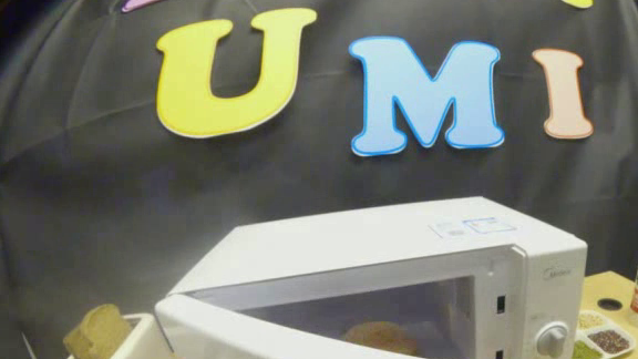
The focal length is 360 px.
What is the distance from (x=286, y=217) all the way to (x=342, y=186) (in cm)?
13.8

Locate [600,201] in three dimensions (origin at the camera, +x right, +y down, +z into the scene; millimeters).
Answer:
(787, 30, 775)

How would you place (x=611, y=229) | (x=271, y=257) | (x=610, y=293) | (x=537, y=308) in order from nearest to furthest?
(x=537, y=308), (x=271, y=257), (x=610, y=293), (x=611, y=229)

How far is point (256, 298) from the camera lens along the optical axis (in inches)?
12.05

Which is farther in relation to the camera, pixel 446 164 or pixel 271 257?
pixel 446 164

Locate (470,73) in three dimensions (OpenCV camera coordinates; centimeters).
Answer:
(33.4, -31.0, 78.5)

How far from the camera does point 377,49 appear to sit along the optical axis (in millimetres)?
771

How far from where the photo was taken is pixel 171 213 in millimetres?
697

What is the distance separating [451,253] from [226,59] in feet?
2.237

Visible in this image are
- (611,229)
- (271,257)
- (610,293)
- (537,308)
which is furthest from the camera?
(611,229)

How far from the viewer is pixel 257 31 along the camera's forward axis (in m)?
0.750

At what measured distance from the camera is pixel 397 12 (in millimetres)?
781

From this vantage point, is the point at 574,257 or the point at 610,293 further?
the point at 610,293

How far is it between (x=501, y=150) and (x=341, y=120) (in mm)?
394

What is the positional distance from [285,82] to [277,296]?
56.0cm

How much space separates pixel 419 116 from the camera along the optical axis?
76.8 cm

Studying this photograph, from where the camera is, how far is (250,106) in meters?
0.731

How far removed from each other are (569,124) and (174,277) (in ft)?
3.520

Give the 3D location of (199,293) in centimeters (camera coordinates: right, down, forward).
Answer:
(-12.0, 10.7, 30.9)

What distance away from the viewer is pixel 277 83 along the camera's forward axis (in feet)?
2.425

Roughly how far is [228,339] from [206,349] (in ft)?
0.140

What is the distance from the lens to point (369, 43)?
2.527 feet

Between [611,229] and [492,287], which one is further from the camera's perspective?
[611,229]
